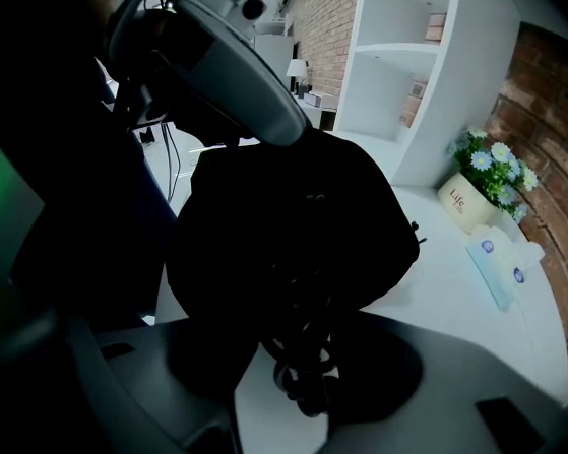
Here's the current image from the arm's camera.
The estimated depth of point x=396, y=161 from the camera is 22.5 centimetres.
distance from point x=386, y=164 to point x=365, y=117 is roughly 20.1 centimetres
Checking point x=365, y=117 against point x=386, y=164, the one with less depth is point x=386, y=164.
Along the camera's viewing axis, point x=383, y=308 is 12.6 centimetres out.
